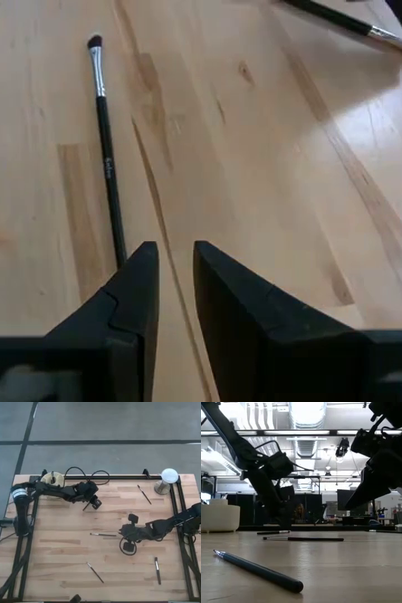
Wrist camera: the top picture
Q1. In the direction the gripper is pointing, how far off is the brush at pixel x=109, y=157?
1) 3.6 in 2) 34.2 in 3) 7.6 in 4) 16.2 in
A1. 1

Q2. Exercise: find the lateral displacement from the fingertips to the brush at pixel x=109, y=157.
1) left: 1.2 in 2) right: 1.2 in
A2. 1

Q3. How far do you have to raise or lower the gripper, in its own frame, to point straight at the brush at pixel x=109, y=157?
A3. up: 0.3 in

